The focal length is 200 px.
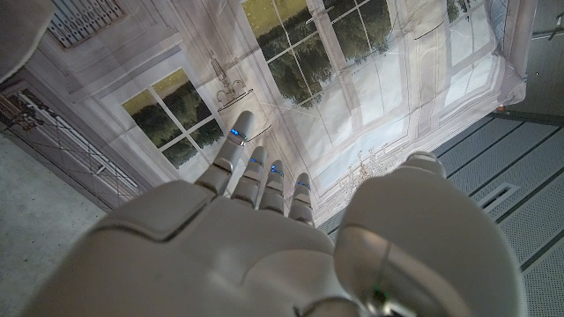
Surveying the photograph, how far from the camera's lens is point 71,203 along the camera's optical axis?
0.563 metres

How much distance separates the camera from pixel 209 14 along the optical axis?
0.450 m

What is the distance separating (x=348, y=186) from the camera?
0.731 metres

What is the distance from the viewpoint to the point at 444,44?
0.585m

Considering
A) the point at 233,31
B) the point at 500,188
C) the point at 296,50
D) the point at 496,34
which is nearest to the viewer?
the point at 233,31

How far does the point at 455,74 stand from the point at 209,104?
30.89 inches

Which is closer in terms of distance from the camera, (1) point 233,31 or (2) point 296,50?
(1) point 233,31

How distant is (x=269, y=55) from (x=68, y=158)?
0.520m

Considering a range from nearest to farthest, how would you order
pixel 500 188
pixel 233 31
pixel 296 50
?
pixel 233 31, pixel 296 50, pixel 500 188

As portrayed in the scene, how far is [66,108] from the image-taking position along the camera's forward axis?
0.423 m

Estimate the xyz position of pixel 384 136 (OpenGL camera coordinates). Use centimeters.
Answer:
(34.7, 9.6, -68.3)

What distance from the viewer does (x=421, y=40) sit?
55.8 centimetres

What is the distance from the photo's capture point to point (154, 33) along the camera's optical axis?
17.04 inches

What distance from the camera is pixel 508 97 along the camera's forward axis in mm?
828

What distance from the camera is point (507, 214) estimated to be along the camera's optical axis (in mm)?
1202

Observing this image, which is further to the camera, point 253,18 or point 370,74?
point 370,74

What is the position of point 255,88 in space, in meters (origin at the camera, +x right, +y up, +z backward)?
(-0.081, 0.191, -0.524)

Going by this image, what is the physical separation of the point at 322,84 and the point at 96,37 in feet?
1.686

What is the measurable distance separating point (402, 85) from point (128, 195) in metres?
0.844

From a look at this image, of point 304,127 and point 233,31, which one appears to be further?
point 304,127

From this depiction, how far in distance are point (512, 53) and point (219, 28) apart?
1.030m

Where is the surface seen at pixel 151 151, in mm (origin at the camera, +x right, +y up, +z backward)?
(-356, 36, -519)

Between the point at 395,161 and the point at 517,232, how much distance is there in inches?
39.96
